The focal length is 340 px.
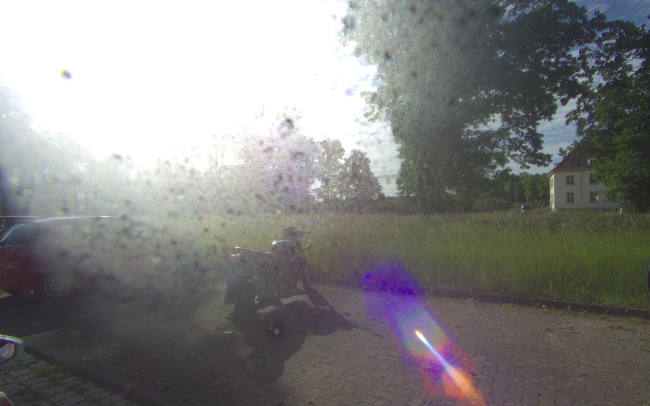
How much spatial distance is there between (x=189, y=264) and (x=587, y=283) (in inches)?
321

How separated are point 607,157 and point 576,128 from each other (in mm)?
4866

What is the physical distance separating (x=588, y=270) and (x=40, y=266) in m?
9.30

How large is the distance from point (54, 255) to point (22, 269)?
0.46 m

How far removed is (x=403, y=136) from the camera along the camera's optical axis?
1108 inches

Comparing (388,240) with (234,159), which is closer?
(388,240)

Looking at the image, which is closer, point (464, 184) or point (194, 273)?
point (194, 273)

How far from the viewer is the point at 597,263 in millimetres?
5426

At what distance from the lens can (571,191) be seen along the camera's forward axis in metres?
77.4

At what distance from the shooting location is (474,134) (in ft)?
90.4

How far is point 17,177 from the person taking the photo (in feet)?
153

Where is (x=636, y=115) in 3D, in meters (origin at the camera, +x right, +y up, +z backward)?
(33.35, 9.03, -36.49)

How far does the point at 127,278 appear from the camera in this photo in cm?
801

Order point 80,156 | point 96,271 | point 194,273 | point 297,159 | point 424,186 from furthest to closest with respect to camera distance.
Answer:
point 80,156 > point 297,159 > point 424,186 > point 194,273 > point 96,271

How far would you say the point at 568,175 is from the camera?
3059 inches

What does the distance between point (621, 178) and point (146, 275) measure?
44440 mm

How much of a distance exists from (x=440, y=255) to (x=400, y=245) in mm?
889

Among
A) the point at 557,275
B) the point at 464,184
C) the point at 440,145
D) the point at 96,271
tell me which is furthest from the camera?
the point at 464,184

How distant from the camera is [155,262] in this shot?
7712mm

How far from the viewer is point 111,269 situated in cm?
688

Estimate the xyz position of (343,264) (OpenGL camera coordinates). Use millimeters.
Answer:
(405, -1277, -7383)

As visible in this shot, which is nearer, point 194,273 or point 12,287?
point 12,287

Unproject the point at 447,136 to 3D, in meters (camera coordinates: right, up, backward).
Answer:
(7.29, 3.76, -20.27)
